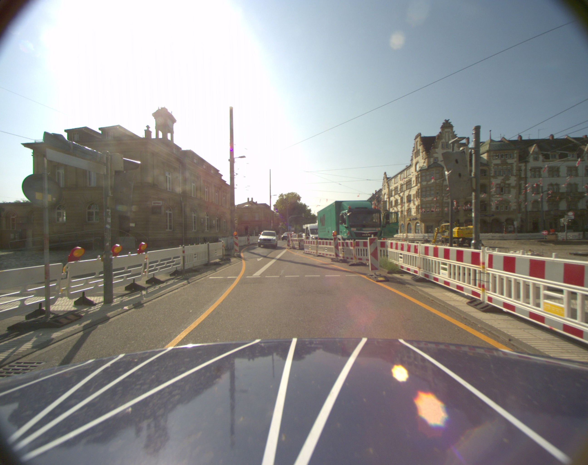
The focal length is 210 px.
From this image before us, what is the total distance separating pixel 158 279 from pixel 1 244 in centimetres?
2976

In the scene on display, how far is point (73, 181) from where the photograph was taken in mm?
20182

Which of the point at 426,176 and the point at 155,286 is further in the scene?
the point at 426,176

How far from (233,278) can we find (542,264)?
726 inches

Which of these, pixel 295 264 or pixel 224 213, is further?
pixel 224 213

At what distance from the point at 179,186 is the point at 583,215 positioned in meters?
76.0

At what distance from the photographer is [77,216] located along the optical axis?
2014cm

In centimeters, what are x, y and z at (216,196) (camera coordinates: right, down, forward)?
(-1264, -609, 3325)

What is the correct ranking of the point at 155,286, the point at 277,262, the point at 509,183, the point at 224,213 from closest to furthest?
the point at 155,286
the point at 277,262
the point at 224,213
the point at 509,183

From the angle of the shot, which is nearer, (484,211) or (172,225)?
(172,225)

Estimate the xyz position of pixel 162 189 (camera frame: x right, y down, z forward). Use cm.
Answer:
(-1388, -473, 2157)

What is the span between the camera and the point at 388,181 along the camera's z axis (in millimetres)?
67939

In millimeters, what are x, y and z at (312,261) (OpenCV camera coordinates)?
(987, 1541, 12063)

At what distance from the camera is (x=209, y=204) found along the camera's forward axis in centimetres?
3015

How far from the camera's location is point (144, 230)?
1960 centimetres

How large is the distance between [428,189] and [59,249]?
59.0 meters

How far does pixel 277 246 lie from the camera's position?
2439 cm

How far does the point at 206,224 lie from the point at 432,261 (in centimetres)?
2965

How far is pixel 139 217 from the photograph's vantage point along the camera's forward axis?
19.5 metres

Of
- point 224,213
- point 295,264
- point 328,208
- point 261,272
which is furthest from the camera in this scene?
point 224,213

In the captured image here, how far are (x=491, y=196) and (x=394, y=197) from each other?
23.2m

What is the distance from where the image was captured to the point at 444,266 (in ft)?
16.0

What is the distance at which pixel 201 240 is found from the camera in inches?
1068
